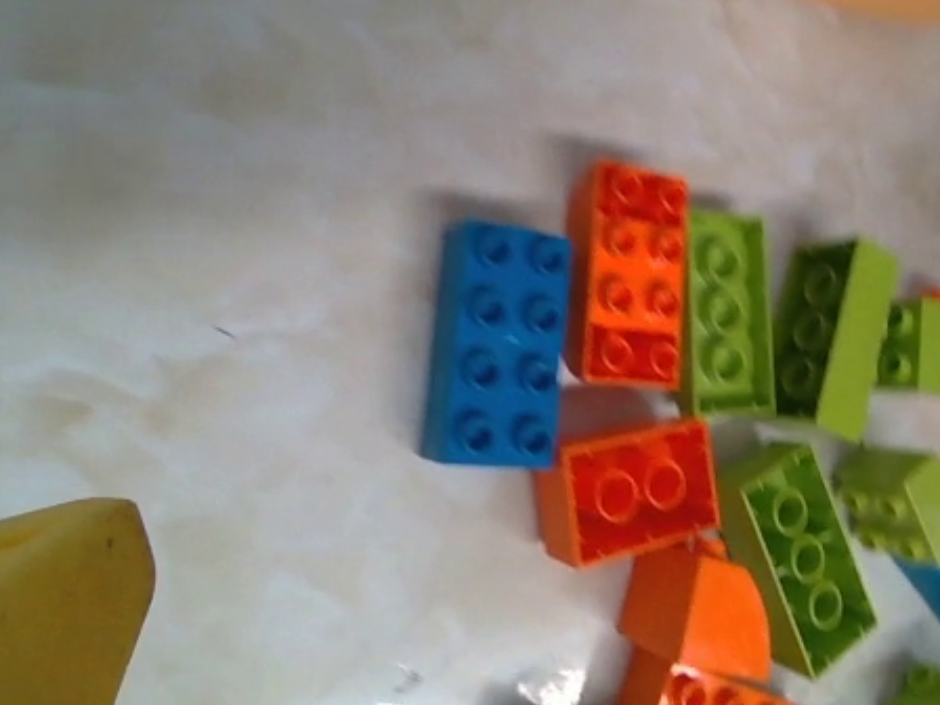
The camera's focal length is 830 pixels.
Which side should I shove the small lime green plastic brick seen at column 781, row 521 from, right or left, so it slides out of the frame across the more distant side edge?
right
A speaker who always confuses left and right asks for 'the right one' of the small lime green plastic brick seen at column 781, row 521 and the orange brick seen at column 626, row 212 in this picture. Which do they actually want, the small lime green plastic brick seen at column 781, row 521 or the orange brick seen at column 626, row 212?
the orange brick
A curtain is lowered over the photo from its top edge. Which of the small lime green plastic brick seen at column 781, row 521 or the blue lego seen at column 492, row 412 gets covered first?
the blue lego
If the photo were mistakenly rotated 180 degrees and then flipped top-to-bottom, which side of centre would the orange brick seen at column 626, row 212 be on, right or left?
left
